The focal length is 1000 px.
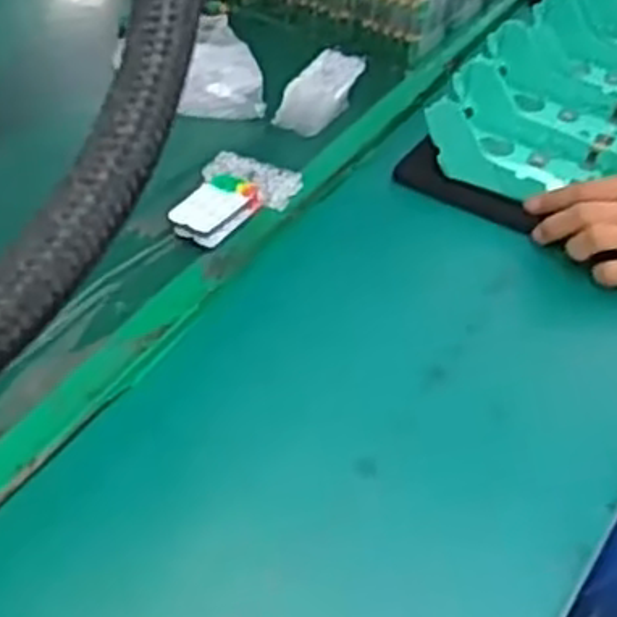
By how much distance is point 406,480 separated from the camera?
1.926ft

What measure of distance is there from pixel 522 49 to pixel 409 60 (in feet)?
0.295

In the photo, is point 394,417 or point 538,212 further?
point 538,212

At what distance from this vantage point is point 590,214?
0.701 metres

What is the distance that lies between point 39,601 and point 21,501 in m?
0.056

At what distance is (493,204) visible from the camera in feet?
2.524

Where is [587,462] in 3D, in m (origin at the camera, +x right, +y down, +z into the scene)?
(0.155, 0.088, 0.595)

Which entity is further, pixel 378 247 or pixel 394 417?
pixel 378 247

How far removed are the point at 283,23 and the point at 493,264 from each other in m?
0.339

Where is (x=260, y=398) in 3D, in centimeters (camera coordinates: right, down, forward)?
(-3.0, 5.5, 60.8)

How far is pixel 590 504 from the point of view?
1.908ft

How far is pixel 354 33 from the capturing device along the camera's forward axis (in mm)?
882

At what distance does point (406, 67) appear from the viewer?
34.44 inches

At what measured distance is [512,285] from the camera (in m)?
0.708

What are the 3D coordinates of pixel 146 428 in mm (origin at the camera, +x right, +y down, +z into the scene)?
(-94, 69, 567)

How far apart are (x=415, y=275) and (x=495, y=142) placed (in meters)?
0.160

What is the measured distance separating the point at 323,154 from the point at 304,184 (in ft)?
0.177

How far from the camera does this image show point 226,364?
61.5 cm

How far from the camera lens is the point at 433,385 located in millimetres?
640

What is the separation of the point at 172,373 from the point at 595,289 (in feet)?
0.991
